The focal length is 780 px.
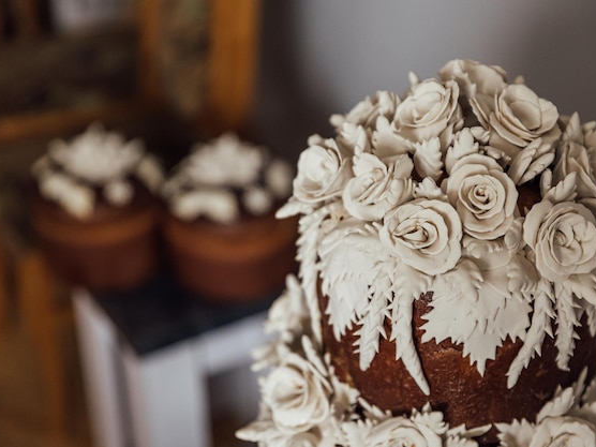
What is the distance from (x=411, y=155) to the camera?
27.4 inches

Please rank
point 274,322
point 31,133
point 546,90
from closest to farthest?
point 274,322, point 546,90, point 31,133

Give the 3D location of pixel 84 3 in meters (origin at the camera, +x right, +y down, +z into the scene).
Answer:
(-0.55, -0.57, 2.02)

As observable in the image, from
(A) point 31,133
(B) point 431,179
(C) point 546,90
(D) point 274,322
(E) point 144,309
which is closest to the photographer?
(B) point 431,179

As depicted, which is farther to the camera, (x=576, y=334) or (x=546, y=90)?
(x=546, y=90)

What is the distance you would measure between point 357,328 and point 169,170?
1026 millimetres

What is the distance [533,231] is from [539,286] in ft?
0.15

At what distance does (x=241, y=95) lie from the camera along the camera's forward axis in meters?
1.78

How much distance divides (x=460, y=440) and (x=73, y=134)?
4.97ft

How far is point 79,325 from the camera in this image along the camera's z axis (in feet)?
5.47

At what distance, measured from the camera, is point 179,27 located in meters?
1.80

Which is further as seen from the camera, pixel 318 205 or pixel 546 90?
pixel 546 90

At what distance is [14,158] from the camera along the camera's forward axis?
1905mm

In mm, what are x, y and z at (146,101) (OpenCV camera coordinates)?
(-397, -320, 2041)

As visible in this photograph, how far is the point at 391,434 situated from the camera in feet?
2.28

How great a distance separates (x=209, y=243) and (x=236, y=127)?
0.50 meters

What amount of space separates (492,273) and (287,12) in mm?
1382

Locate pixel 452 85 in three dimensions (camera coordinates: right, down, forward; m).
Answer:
(0.14, -0.12, 0.68)

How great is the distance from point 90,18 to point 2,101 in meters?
0.31

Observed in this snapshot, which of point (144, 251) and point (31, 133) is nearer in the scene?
point (144, 251)

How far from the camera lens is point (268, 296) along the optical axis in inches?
57.9

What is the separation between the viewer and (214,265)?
1409 mm

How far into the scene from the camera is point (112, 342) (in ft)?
5.00
